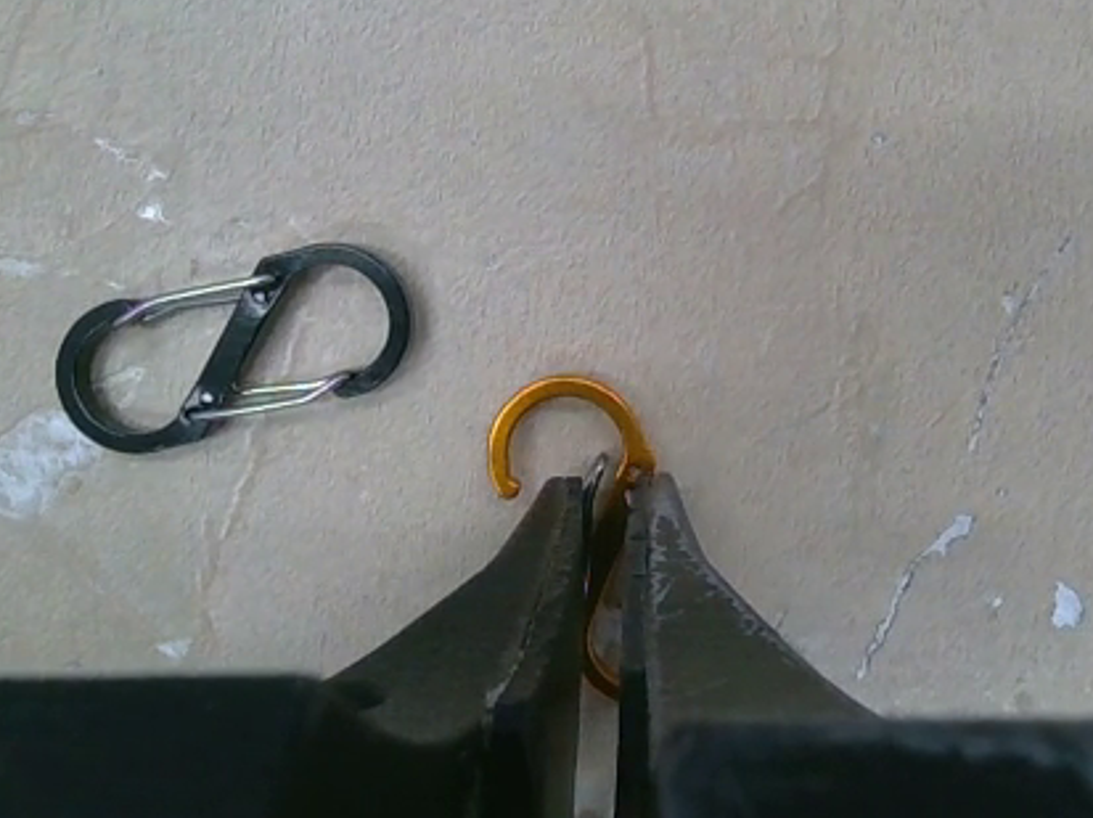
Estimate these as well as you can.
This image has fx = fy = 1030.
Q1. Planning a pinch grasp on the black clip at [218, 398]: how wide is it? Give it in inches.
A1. 0.8 in

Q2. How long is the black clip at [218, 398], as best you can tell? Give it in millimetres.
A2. 51 mm

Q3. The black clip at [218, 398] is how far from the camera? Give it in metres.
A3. 0.147 m

